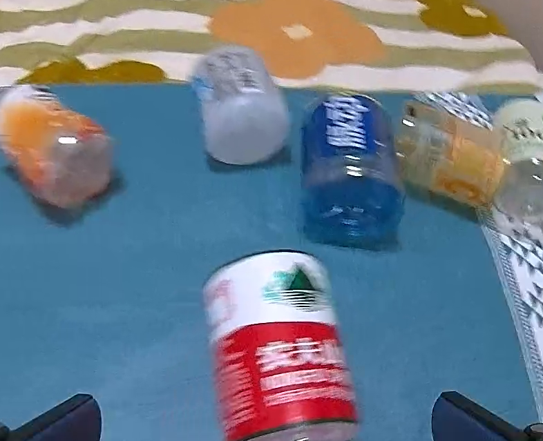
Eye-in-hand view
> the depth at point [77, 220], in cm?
It's roughly 31.7 cm from the lens.
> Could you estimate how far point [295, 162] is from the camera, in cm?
Approximately 36.7 cm.
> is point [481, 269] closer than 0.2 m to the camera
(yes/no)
No
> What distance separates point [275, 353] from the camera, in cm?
Somewhere near 21.3 cm.
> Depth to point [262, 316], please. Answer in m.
Estimated at 0.224 m.
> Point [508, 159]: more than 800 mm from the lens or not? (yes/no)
No
